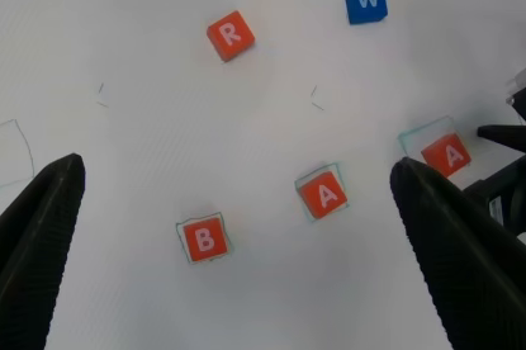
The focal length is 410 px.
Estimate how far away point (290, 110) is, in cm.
35.8
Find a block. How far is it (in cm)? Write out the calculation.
Pixel: (231, 37)
Edge pixels: (220, 20), (241, 52)
Span in the image = sqrt((241 - 220)^2 + (52 - 20)^2) = 38 px
Physical span: about 3.1 cm
Depth = focal length * physical span / span in the image = 410 * 3.1 / 38 = 33.4 cm
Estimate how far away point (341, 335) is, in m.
0.36
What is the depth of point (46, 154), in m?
0.33
